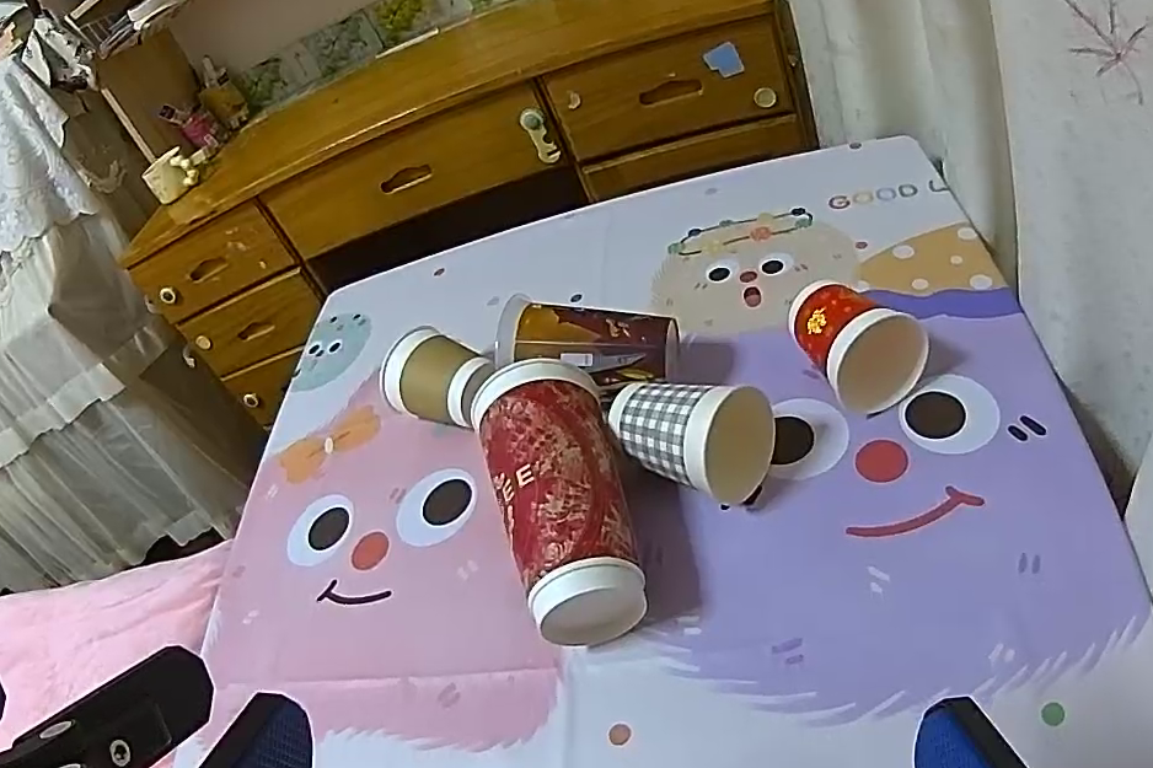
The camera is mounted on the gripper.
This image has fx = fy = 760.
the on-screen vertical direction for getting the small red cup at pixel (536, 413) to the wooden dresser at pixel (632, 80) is up
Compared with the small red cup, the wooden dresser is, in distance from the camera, farther.
